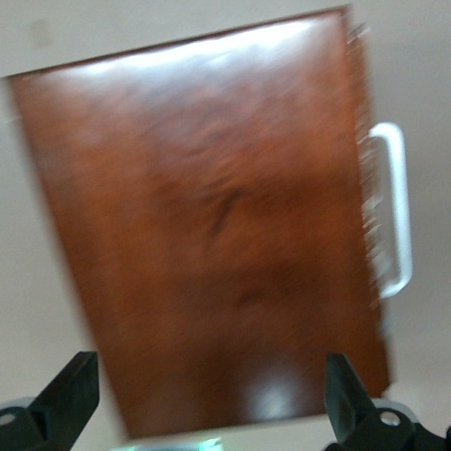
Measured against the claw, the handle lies right.
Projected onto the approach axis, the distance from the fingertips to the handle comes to 34.0 centimetres.
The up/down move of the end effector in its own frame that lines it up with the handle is 14.1 centimetres up.
